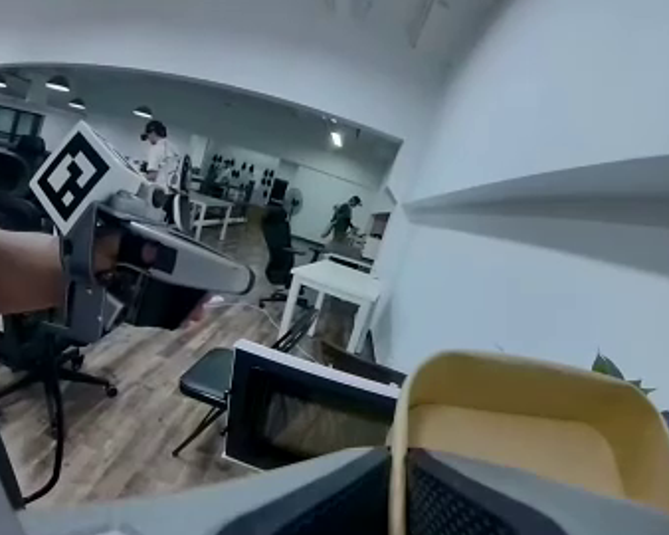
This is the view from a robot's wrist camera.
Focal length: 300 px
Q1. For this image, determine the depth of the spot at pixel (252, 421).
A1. About 501 mm

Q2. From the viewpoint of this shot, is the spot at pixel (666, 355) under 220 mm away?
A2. Nope

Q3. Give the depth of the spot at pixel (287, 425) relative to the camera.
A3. About 495 mm

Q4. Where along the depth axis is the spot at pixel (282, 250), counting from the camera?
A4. About 3033 mm

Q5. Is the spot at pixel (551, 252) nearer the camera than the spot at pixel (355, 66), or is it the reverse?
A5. The spot at pixel (551, 252)

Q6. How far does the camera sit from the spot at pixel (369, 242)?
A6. About 3504 mm

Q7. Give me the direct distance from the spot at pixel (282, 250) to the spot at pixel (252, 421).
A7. About 2593 mm

